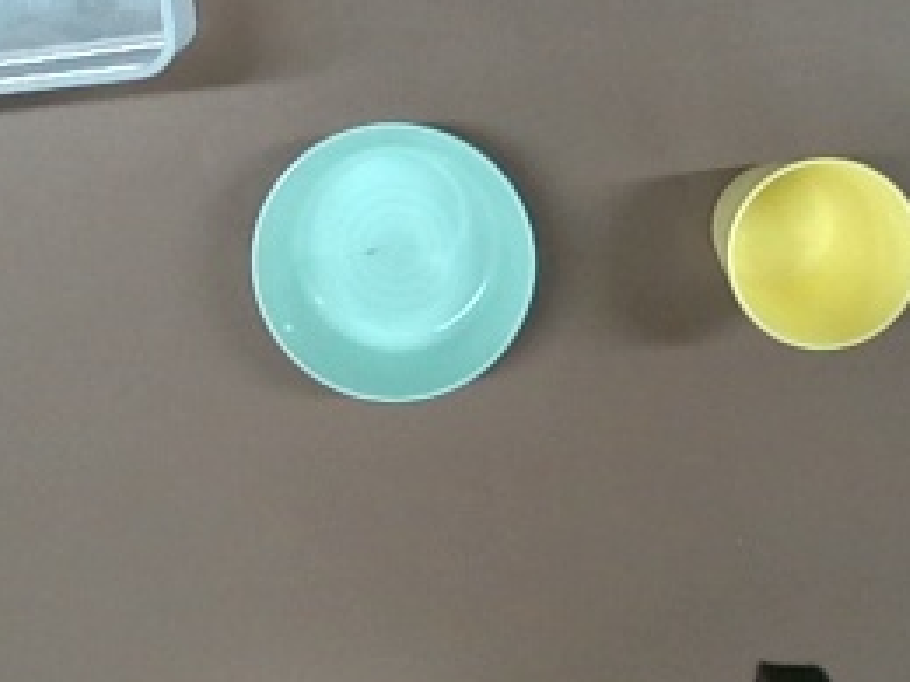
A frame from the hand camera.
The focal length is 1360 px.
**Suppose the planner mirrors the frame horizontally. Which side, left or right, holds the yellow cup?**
left

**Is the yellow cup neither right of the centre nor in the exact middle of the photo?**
no

